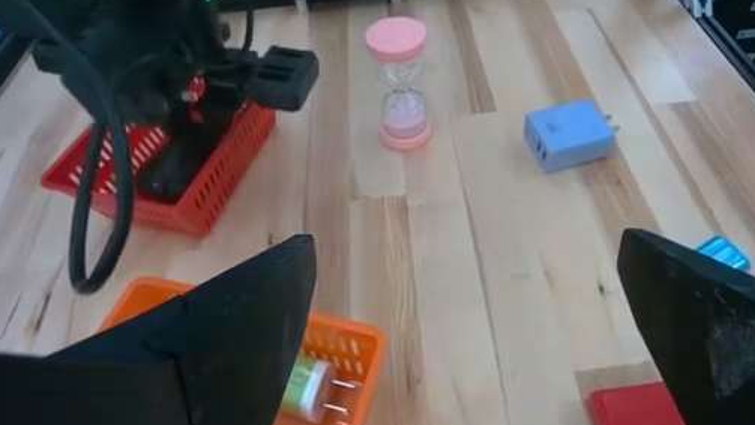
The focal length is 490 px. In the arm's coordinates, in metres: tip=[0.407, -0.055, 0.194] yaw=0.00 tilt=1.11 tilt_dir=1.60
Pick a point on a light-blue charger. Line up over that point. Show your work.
Light-blue charger: at (569, 137)
Going straight down, the gripper lands: below the picture
Offset right in the picture ≈ 0.086 m
Offset up in the picture ≈ 0.213 m
Picture right, in the arm's axes = (cos(yaw), sin(yaw)) = (cos(0.00), sin(0.00)) = (1.000, 0.000)
Picture up, in the arm's axes = (-sin(yaw), cos(yaw)) = (0.000, 1.000)
Move = offset right · picture right + offset up · picture up = 0.086 · (1.000, 0.000) + 0.213 · (0.000, 1.000) = (0.086, 0.213) m
New position = tip + move = (0.407, -0.055) + (0.086, 0.213) = (0.493, 0.158) m
Length of the move = √(0.086² + 0.213²) = 0.230 m
Lined up already (within 0.02 m)? 0.230 ≥ 0.02, so no
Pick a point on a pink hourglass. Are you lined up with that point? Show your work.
Pink hourglass: at (398, 81)
Going straight down, the gripper lands: below the picture
Offset right in the picture ≈ -0.042 m
Offset up in the picture ≈ 0.241 m
Picture right, in the arm's axes = (cos(yaw), sin(yaw)) = (cos(0.00), sin(0.00)) = (1.000, 0.000)
Picture up, in the arm's axes = (-sin(yaw), cos(yaw)) = (0.000, 1.000)
Move = offset right · picture right + offset up · picture up = -0.042 · (1.000, 0.000) + 0.241 · (0.000, 1.000) = (-0.042, 0.241) m
New position = tip + move = (0.407, -0.055) + (-0.042, 0.241) = (0.365, 0.186) m
Length of the move = √((-0.042)² + 0.241²) = 0.245 m
Lined up (within 0.02 m)? 0.245 ≥ 0.02, so no
